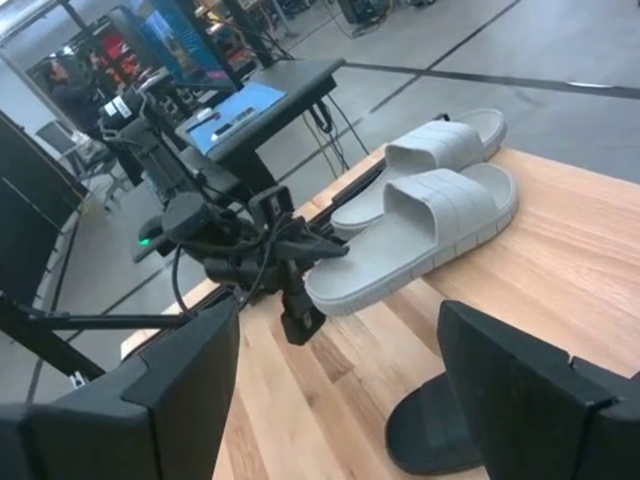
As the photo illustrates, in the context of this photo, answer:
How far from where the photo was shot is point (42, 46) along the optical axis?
4259 millimetres

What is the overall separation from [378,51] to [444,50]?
1022 millimetres

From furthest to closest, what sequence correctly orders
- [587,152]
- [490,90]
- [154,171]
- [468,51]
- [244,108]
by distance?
1. [468,51]
2. [490,90]
3. [587,152]
4. [244,108]
5. [154,171]

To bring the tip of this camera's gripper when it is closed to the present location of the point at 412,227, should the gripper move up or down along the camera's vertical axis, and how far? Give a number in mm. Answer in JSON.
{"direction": "up", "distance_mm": 33}

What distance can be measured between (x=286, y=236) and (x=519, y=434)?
402 millimetres

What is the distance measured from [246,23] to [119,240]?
3176 mm

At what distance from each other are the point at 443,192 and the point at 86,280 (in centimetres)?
396.8

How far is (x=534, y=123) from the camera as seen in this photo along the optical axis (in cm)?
231.1

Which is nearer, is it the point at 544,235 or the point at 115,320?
the point at 544,235

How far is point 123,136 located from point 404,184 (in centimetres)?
37.9

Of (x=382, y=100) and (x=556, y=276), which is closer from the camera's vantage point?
(x=556, y=276)

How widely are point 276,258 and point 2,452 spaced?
443mm

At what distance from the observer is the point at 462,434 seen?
41.6 cm

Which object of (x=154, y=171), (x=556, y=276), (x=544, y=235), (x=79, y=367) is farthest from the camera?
(x=79, y=367)

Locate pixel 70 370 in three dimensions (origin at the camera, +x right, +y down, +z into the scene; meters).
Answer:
(-0.439, 0.228, 0.732)

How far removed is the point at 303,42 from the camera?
205.94 inches

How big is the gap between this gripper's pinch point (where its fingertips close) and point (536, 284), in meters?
0.33

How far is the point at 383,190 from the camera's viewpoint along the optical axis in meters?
0.52

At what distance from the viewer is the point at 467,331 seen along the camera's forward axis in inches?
3.63

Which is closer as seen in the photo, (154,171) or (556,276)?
(556,276)

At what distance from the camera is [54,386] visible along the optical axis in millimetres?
2727

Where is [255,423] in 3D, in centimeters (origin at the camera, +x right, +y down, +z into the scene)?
(-9.3, 26.3, 61.4)

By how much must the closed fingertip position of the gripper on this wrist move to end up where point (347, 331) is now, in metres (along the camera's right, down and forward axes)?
(0.036, 0.119, 0.548)

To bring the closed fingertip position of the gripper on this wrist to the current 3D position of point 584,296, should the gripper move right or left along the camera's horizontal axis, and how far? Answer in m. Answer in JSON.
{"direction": "right", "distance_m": 0.207}

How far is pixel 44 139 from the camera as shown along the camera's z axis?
4.54m

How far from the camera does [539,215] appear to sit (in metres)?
0.44

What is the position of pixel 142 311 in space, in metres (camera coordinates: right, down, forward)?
(-1.197, 0.479, 2.840)
